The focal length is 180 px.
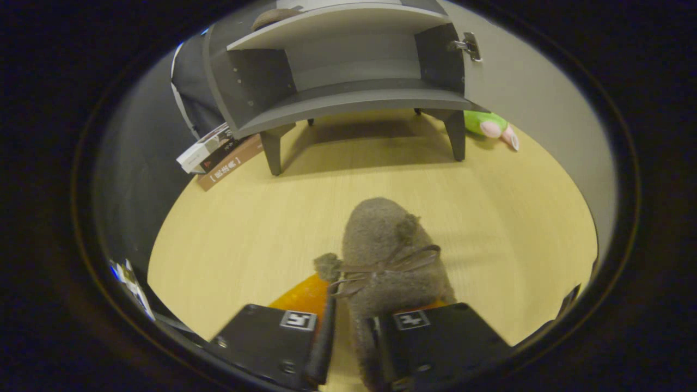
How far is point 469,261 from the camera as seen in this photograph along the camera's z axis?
0.502 feet

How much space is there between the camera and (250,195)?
12.08 inches

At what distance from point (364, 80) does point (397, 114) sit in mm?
155

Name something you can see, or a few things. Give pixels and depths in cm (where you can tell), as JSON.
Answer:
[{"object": "pale wooden floor", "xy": [245, 228], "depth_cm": 24.4}, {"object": "orange mat", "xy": [305, 294]}, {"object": "fuzzy grey-brown shoe", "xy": [384, 245]}, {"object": "grey shoe cabinet", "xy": [348, 98], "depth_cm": 21.2}, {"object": "hinge", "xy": [468, 46]}]

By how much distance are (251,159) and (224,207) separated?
187 mm

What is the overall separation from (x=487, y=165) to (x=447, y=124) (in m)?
0.118

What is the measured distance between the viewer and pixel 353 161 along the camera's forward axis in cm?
32.4

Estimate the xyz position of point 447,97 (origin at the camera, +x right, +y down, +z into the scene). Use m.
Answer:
(0.129, -0.166, 0.179)

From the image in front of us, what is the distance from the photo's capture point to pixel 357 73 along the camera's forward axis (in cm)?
36.2

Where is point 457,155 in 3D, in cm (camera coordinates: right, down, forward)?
(18.4, -9.7, 27.0)

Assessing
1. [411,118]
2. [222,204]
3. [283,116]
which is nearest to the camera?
[283,116]

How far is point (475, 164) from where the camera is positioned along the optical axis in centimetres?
26.8

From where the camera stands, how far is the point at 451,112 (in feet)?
0.696

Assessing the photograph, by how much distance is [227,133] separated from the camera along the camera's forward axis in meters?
0.345

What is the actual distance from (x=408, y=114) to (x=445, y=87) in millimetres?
221

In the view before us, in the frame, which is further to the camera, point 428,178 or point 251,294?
point 428,178

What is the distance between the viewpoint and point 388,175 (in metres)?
0.280

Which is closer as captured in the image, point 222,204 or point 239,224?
point 239,224
